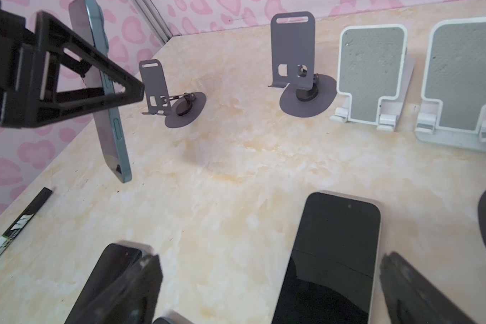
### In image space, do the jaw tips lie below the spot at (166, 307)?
No.

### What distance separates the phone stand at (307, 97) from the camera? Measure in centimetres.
34.3 cm.

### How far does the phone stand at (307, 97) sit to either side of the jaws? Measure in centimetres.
5.4 cm right.

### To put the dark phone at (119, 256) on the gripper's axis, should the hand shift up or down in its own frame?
Down.

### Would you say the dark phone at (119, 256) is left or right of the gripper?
Left.

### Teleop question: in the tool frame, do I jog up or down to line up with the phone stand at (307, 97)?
Down.

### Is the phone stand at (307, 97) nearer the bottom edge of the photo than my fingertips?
No.

